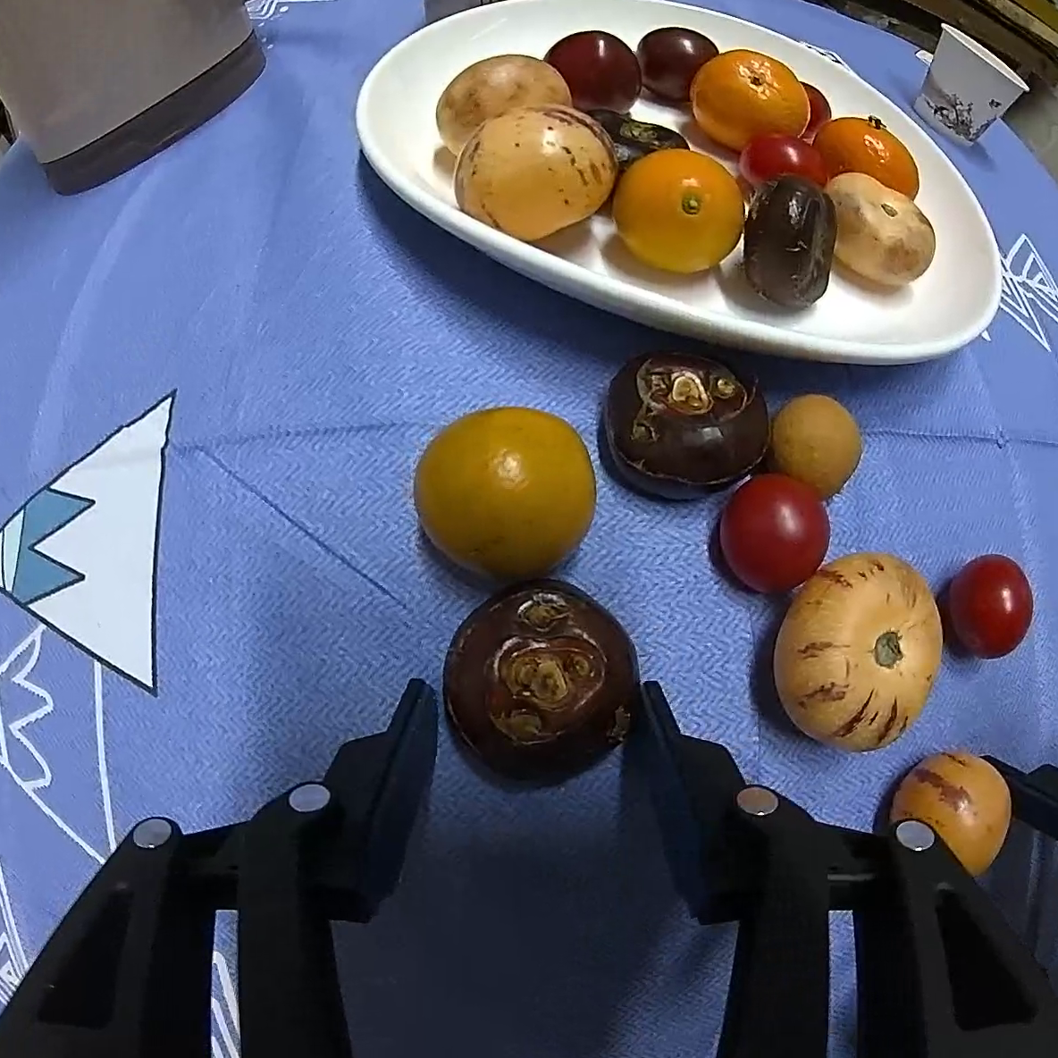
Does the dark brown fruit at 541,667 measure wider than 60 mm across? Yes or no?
No
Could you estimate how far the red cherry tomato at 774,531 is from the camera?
Estimated at 115 mm.
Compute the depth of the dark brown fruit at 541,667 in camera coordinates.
Its depth is about 104 mm.
